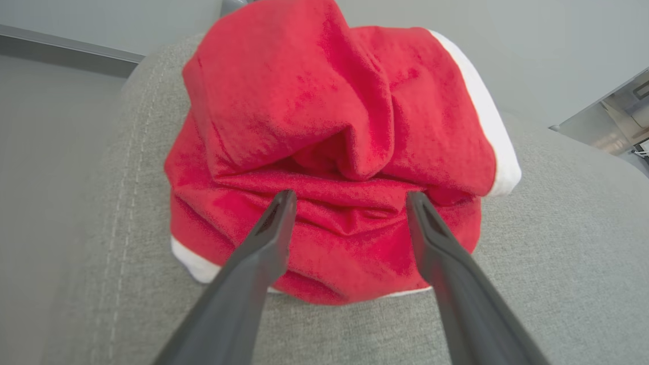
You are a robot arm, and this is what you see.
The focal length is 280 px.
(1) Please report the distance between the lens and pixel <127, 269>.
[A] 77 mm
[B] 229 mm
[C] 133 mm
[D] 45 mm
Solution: C
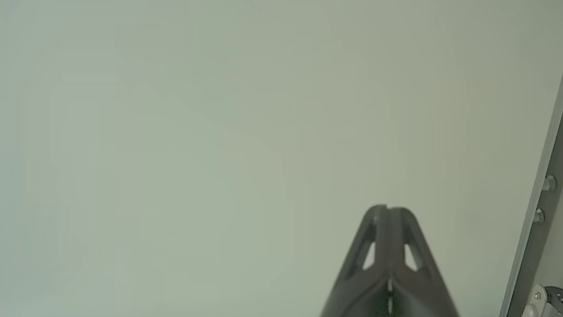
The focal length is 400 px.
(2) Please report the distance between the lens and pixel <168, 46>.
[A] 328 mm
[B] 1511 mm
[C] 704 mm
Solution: C
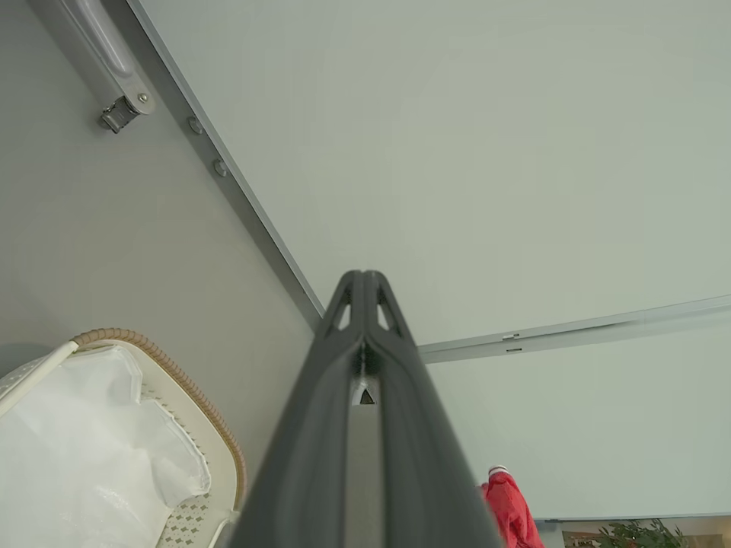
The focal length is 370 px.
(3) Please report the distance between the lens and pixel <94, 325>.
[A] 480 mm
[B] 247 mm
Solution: A
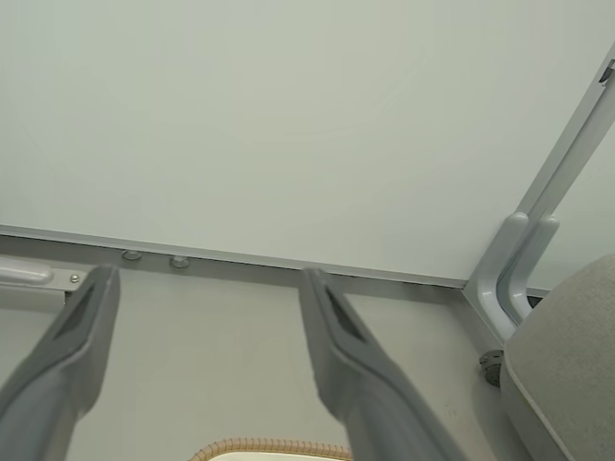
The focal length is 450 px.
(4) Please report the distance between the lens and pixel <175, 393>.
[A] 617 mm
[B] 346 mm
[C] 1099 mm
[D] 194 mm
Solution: A
